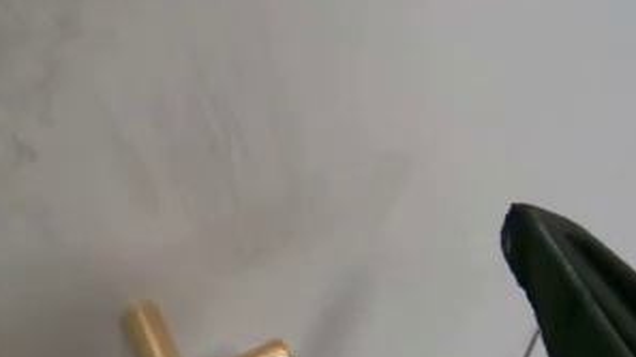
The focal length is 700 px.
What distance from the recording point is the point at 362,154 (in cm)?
19.5

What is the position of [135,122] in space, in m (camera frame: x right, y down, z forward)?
(-0.038, -0.012, 0.143)

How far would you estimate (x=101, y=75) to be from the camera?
13.1 centimetres

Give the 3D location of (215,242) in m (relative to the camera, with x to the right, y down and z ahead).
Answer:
(-0.028, 0.017, 0.184)

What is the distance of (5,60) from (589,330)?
0.336ft

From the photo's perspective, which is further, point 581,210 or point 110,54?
point 581,210

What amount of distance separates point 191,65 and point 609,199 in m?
0.206

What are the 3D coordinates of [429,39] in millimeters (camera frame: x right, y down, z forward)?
(26, -33, 181)

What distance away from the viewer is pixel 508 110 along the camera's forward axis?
0.221m

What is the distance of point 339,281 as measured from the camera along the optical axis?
23.2 centimetres

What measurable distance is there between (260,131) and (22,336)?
0.079 meters

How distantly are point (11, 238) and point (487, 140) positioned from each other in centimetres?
14.3

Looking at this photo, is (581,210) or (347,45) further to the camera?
(581,210)

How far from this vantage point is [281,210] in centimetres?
19.1

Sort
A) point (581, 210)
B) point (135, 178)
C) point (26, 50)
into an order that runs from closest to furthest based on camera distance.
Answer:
point (26, 50), point (135, 178), point (581, 210)

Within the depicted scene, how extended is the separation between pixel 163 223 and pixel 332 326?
0.102m

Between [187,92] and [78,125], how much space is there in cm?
2.4

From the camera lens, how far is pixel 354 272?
0.767 feet

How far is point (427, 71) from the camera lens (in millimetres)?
188

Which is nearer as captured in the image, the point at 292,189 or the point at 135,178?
the point at 135,178

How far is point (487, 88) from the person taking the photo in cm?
20.7

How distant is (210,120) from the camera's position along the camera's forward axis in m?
0.155

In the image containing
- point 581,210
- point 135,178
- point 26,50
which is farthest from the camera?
point 581,210
